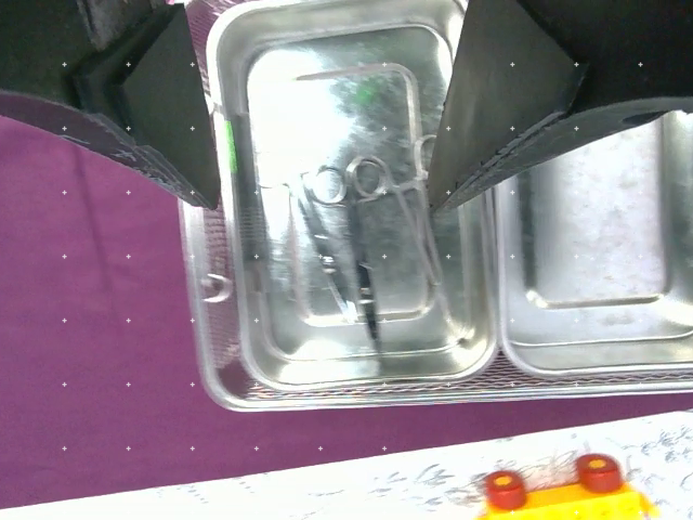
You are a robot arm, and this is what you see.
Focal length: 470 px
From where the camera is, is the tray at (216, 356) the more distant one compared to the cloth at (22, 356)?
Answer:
no
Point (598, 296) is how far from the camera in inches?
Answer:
12.6 inches from the camera.
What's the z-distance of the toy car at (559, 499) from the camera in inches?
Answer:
That's 12.6 inches.
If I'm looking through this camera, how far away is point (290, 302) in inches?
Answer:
The camera is 13.1 inches from point (290, 302).
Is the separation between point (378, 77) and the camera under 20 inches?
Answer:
yes
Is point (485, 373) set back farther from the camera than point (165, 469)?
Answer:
no
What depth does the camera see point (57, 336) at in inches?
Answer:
It's roughly 13.6 inches from the lens.
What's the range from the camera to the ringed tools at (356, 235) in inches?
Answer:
12.8 inches, roughly.
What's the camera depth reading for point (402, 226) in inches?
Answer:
Maybe 12.7 inches.
